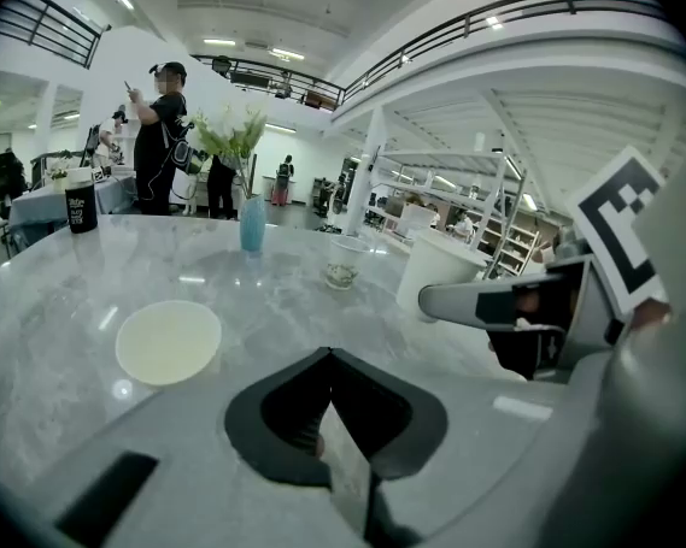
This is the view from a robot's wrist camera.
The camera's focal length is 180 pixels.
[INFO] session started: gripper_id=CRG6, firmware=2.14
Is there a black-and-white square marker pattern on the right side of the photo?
Yes, a white panel with a black blocky pattern is on the right.
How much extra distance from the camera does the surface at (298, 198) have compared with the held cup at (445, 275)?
483.6 cm
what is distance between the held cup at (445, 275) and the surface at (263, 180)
530.4 cm
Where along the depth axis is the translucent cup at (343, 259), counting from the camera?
30.8 cm
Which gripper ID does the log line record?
CRG6
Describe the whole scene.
A wide-angle view shows a glossy marbled table with a few cups, a pale round container and a blue vase of flowers, with black gripper fingers in front. A second gripper reaches in from the right next to a white cup. Behind the table is a bright, high-ceilinged room with several people, metal shelving and an upper railing.
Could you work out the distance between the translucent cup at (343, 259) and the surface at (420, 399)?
26.0 cm
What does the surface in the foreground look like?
It is a glossy, pale grey tabletop with a marbled pattern.
